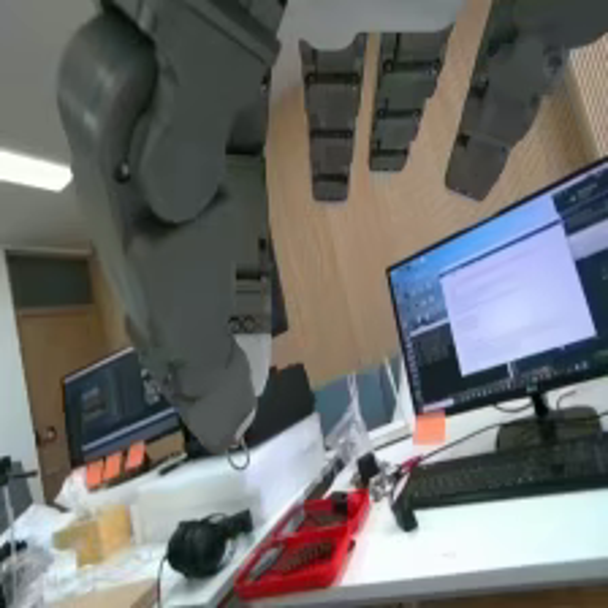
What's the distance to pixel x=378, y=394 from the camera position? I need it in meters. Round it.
2.4

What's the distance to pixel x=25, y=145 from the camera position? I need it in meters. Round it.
2.8

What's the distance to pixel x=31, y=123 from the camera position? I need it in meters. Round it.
2.7

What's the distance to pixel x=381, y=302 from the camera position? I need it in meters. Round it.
2.7

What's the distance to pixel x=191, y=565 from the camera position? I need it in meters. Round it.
0.8

